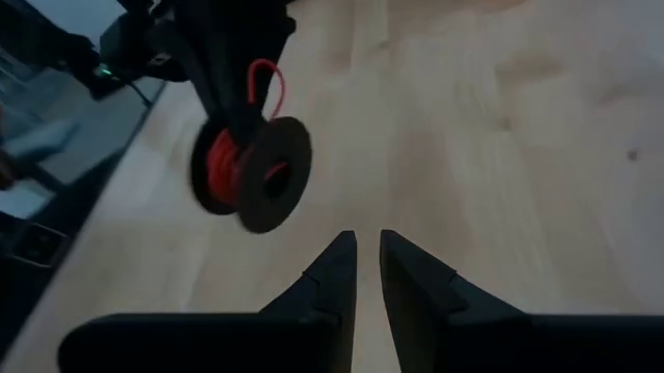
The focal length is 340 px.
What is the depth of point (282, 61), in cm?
44.8
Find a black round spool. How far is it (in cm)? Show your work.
Location: (268, 201)
Opposite edges: (269, 230), (280, 118)
Apparent span = √((280 − 269)² + (230 − 118)²) = 113 px
Real span ≈ 6.6 cm
Distance = focal length × real span / apparent span = 340 × 6.6 / 113 = 19.9 cm
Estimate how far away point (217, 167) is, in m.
0.173
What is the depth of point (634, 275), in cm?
15.4
